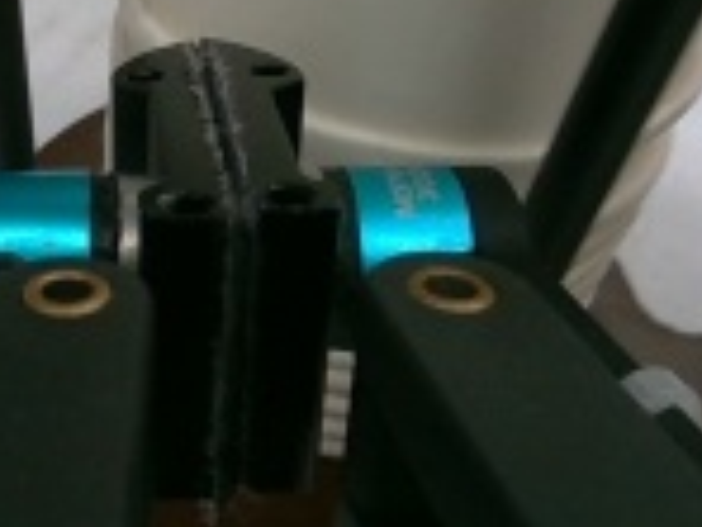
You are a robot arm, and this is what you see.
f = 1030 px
distance from camera to the spot at (348, 130)?
(A) 0.11 m
(B) 0.05 m
(C) 0.03 m
(D) 0.07 m
(A)

Which is farther from the spot the photo was taken from, the spot at (234, 7) or the spot at (490, 496)?
(A) the spot at (234, 7)
(B) the spot at (490, 496)
(A)

Give me the range from the camera to the spot at (348, 277).
(A) 0.05 m
(B) 0.09 m
(B)

